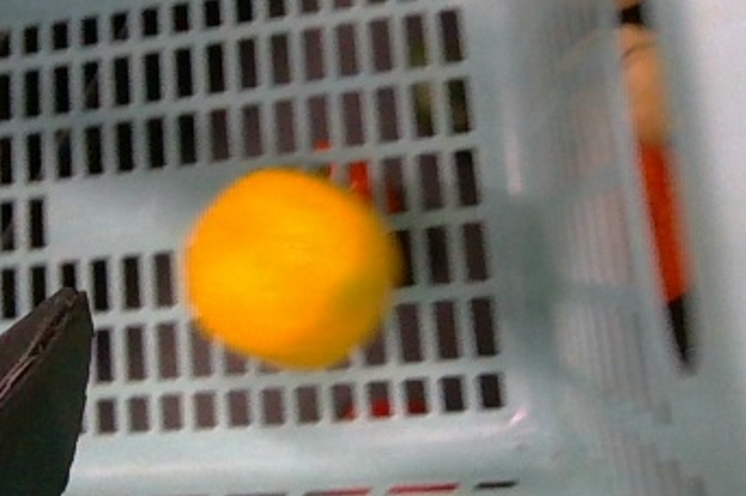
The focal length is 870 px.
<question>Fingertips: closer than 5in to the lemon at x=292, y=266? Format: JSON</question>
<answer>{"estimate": false}</answer>
